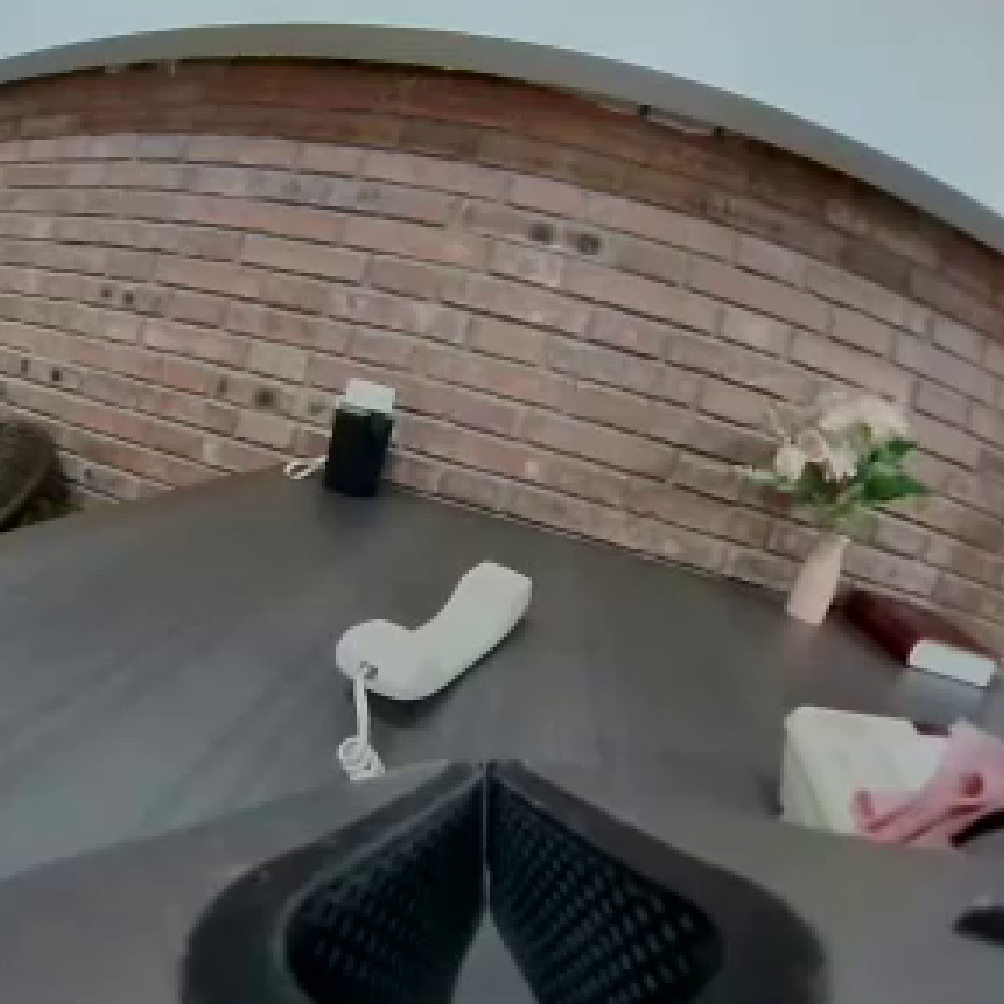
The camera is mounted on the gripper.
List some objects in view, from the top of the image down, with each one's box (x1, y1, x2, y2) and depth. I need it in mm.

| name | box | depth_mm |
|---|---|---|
| flower vase | [787, 535, 847, 623] | 668 |
| white telephone handset | [336, 563, 532, 777] | 261 |
| dark red book | [843, 588, 997, 686] | 570 |

